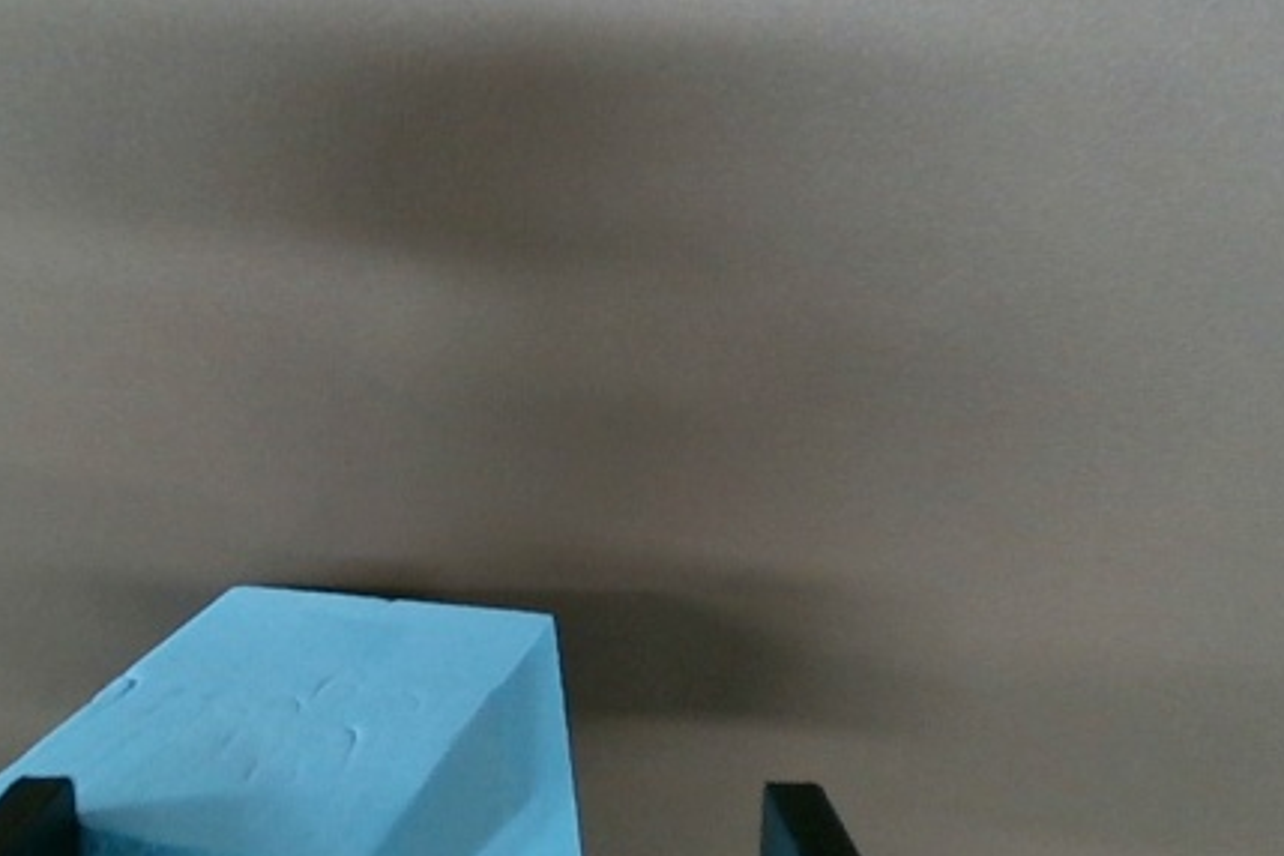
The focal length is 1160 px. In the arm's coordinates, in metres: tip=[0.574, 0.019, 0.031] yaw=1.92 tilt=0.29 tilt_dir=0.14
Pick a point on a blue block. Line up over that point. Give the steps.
Blue block: pixel (324, 785)
Going straight down, the gripper lands at: (424, 804)
Offset right in the image ≈ -0.011 m
Offset up in the image ≈ 0.014 m
Image right, in the arm's axes = (cos(yaw), sin(yaw)) = (cos(1.92), sin(1.92)) = (-0.342, 0.940)
Image up, in the arm's axes = (-sin(yaw), cos(yaw)) = (-0.940, -0.342)
Move = offset right · image right + offset up · image up = -0.011 · (-0.342, 0.940) + 0.014 · (-0.940, -0.342) = (-0.009, -0.015) m
New position = tip + move = (0.574, 0.019) + (-0.009, -0.015) = (0.565, 0.004) m
Distance to move = √((-0.009)² + (-0.015)²) = 0.017 m
Lined up already (within 0.02 m)? 0.017 < 0.02, so yes
